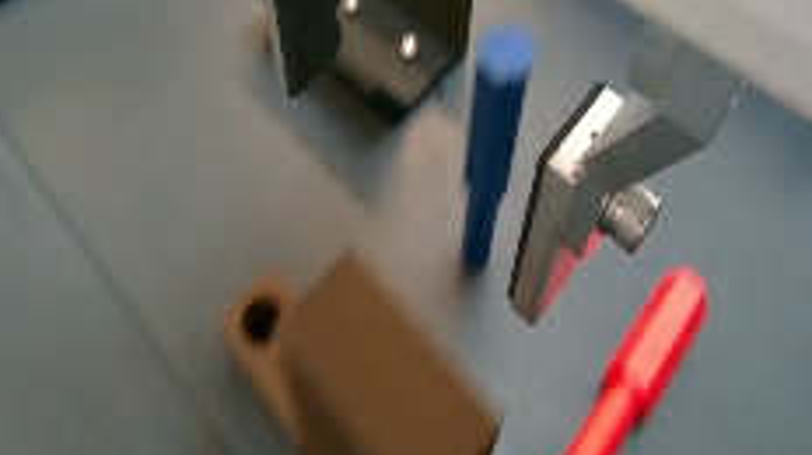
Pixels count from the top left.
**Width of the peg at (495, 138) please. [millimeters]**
18 millimeters

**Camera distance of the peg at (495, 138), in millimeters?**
217 millimeters

